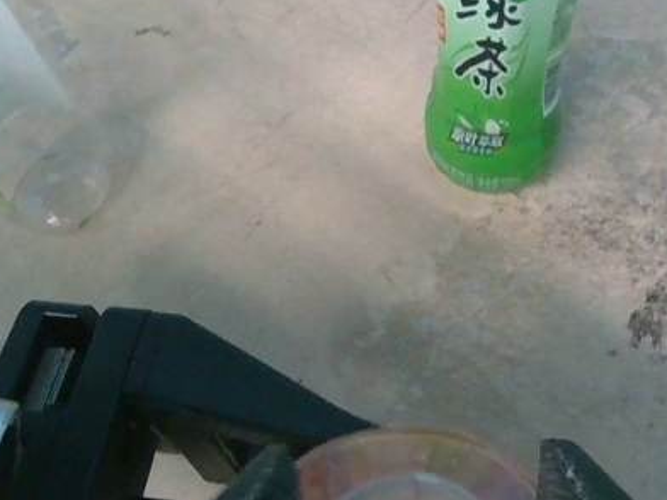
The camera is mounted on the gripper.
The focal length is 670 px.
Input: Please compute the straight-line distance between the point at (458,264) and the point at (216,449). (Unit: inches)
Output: 7.4 inches
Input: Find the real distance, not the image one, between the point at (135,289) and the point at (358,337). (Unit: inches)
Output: 4.4 inches
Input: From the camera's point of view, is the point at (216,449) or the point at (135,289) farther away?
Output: The point at (135,289)
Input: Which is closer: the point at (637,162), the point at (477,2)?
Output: The point at (477,2)
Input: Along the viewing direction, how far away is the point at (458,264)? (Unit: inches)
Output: 12.3 inches
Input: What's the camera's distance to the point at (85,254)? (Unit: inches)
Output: 13.5 inches
